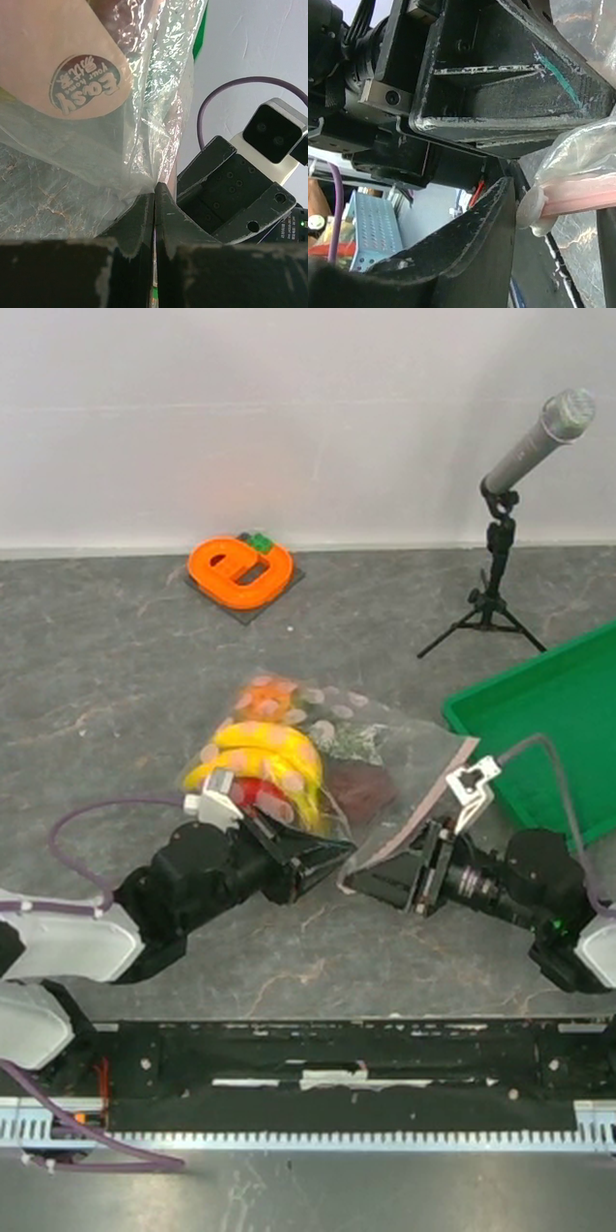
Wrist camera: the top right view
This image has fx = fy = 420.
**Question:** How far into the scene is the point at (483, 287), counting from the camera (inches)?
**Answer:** Approximately 3.2 in.

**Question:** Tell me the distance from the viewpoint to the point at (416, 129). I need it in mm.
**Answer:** The camera is 179 mm from the point at (416, 129).

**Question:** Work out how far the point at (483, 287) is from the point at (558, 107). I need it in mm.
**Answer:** roughly 75 mm

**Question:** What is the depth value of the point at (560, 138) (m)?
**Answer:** 0.139 m.

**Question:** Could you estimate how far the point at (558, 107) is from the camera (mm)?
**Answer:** Close to 138 mm.

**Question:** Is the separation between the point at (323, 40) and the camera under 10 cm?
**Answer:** no

